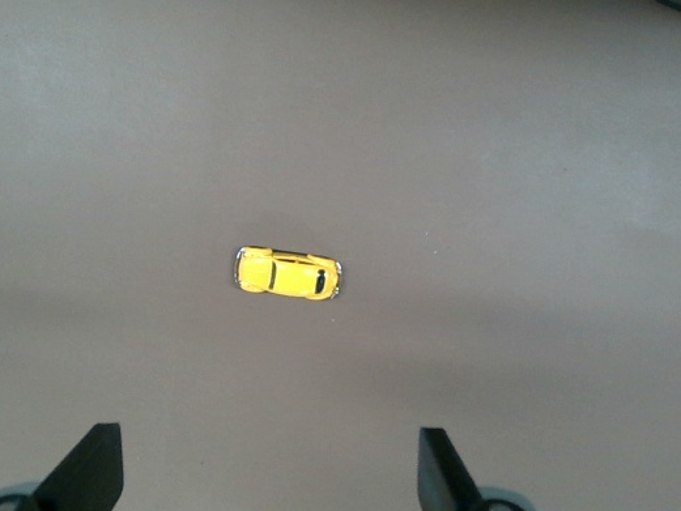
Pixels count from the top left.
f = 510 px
Query: Next: overall length of the yellow beetle car.
Result: 4.3 inches
Query: Jaw opening for the yellow beetle car?
Result: 1.8 inches
Query: Say the depth of the yellow beetle car.
Result: 20.3 inches
